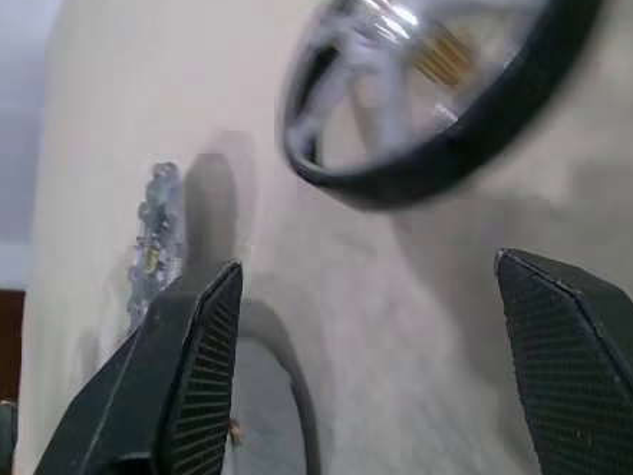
less depth (the rotor @ <449, 36> vs the surface at <95, 345>) ... rotor @ <449, 36>
the rotor @ <449, 36> to the surface at <95, 345> dist (inches) ... 13.5
range to the surface at <571, 381> (inches) ... 3.0
the surface at <434, 424> depth (inches) ... 5.1
viewer distance to the surface at <353, 469> (inches) ... 5.9
distance camera to the surface at <152, 191> (inches) ... 10.3
the surface at <167, 360> depth (inches) ... 2.7
camera-to-surface at <518, 345> distance (inches) ... 3.8
